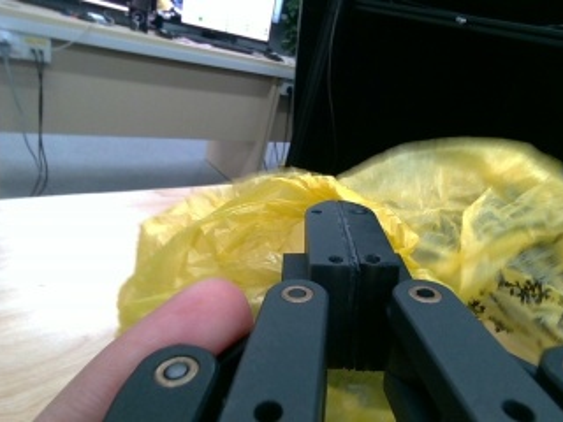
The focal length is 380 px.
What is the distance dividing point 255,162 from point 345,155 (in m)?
0.661

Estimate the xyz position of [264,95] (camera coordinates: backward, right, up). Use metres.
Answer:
(-1.961, -0.083, 0.590)

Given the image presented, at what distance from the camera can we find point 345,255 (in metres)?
0.084

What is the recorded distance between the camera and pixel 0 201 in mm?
454

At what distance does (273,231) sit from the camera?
16.0 centimetres

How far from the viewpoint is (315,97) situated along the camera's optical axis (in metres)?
1.501

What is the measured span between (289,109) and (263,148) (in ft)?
0.819

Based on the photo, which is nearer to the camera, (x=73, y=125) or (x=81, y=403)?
(x=81, y=403)

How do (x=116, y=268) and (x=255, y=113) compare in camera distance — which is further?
(x=255, y=113)

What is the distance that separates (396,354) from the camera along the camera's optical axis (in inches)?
2.95

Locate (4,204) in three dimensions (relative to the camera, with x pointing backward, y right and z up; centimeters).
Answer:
(-44.9, -31.4, 0.7)

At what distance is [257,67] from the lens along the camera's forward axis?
1.835m

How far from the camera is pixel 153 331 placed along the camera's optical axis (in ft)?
0.231

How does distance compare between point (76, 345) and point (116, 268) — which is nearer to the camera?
point (76, 345)

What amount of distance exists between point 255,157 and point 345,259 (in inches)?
79.89

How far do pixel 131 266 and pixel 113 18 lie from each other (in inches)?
63.64

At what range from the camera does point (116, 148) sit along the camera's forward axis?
2328mm

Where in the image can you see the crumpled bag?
(474, 211)
